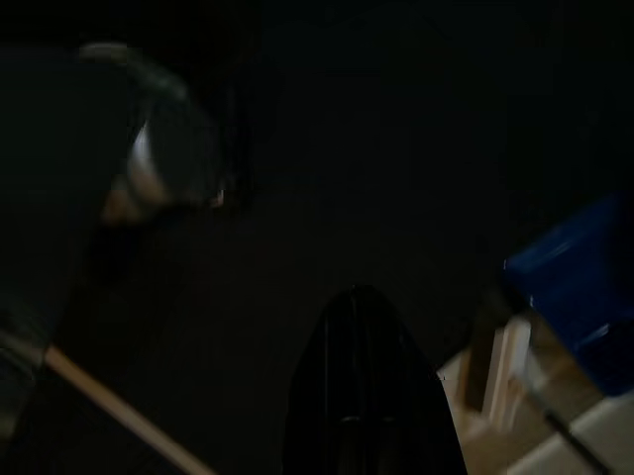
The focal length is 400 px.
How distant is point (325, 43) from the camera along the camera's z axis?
0.507 meters

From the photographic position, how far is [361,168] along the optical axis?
0.546 m

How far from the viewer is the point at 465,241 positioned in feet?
1.875

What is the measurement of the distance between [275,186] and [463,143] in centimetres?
26.0

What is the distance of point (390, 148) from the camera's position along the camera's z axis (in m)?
0.540

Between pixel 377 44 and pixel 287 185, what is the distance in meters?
0.216

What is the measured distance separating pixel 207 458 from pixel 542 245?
1.999 ft

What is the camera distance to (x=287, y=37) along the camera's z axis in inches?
19.90

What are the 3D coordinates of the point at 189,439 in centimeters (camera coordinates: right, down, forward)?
(-20.3, 32.8, 62.8)

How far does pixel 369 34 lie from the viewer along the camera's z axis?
0.506 m

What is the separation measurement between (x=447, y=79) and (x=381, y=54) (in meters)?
0.092

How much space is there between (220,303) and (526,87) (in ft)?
1.685

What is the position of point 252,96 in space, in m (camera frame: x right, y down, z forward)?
(-0.086, -0.178, 0.521)

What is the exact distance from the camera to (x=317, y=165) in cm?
54.4

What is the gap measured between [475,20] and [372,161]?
217 millimetres

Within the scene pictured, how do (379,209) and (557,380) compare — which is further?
(557,380)

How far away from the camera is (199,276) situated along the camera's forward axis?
573 mm

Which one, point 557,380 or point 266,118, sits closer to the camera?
point 266,118

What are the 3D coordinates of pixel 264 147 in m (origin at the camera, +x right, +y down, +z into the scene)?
(-0.071, -0.114, 0.537)

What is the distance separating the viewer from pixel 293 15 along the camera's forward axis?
50.0 centimetres
